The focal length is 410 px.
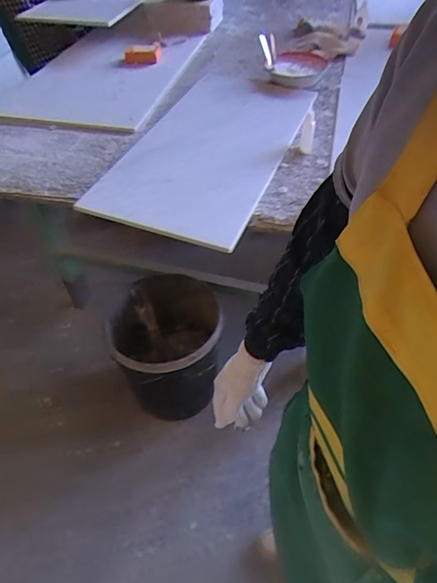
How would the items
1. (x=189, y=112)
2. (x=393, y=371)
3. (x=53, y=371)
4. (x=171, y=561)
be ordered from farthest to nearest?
1. (x=53, y=371)
2. (x=171, y=561)
3. (x=189, y=112)
4. (x=393, y=371)

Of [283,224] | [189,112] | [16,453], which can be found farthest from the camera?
[16,453]

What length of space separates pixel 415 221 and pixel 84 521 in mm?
1198

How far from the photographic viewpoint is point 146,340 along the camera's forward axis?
4.156 ft

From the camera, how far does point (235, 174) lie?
789 millimetres

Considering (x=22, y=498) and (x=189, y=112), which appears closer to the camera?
(x=189, y=112)

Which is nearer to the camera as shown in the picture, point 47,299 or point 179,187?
point 179,187

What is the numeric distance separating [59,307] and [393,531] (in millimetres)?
1573

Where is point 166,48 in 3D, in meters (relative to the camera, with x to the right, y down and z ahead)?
(-0.149, -0.698, 1.180)

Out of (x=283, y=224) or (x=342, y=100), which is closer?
(x=283, y=224)

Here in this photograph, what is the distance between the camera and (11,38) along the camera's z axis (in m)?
1.303

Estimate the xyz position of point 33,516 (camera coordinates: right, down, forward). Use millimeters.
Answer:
(-504, 614, 1121)

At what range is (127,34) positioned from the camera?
1203 mm

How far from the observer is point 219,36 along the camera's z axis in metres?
1.288

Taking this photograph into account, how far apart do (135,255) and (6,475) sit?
77.0cm

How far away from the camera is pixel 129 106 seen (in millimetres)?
1115

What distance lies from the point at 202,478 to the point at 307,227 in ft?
3.212

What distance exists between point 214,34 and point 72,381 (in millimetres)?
1210

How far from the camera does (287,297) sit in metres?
0.485

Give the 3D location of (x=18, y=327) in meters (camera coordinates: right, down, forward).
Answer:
(-0.741, 0.133, 1.518)

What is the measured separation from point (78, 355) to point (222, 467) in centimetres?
62.8

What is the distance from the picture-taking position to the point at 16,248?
5.761 feet

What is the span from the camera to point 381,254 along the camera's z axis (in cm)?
25.4
